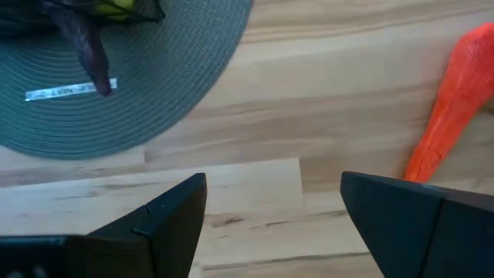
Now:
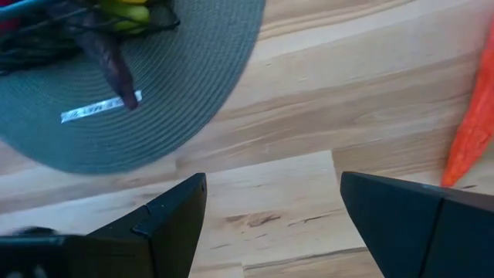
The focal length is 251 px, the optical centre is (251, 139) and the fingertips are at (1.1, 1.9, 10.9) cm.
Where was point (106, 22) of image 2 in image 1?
[87, 3]
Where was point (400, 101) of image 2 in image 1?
[366, 118]
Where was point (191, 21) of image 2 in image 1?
[176, 16]
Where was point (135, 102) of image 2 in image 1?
[109, 89]
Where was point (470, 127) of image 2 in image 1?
[425, 148]
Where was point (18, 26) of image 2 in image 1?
out of view
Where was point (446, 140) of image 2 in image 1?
[403, 159]
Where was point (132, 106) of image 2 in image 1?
[105, 93]
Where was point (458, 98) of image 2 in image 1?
[417, 121]
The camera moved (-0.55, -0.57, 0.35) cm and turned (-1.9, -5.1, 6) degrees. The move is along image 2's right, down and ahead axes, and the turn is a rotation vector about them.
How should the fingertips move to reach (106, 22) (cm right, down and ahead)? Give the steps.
In image 1: (87, 3)
Lens distortion: small
Without the rotation = (87, 3) rotated by (1.9, 5.1, -6) degrees = (102, 16)
Disparity in y = 16 - 22 = -6 px, too small to triangulate
Estimated depth ≈ 18.1 cm
Right of the camera ≈ -10.6 cm
Down from the camera ≈ -8.6 cm
Offset = (right, down, depth) - fingertips = (-10.6, -8.6, 18.1) - (1.1, 1.9, 10.9) = (-11.7, -10.5, 7.2) cm
Between the fingers? no
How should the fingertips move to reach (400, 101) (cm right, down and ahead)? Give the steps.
In image 1: (366, 118)
Lens distortion: small
Without the rotation = (366, 118) rotated by (1.9, 5.1, -6) degrees = (391, 95)
Disparity in x = 391 - 400 = -9 px, too small to triangulate
Estimated depth ≈ 20.8 cm
Right of the camera = (x - centre x) · depth / focal length = (400 - 251) · 20.8 / 251 = 12.3 cm
Down from the camera = (y - centre y) · depth / focal length = (101 - 139) · 20.8 / 251 = -3.1 cm
Offset = (right, down, depth) - fingertips = (12.3, -3.1, 20.8) - (1.1, 1.9, 10.9) = (11.2, -5.0, 9.9) cm
Between the fingers? no
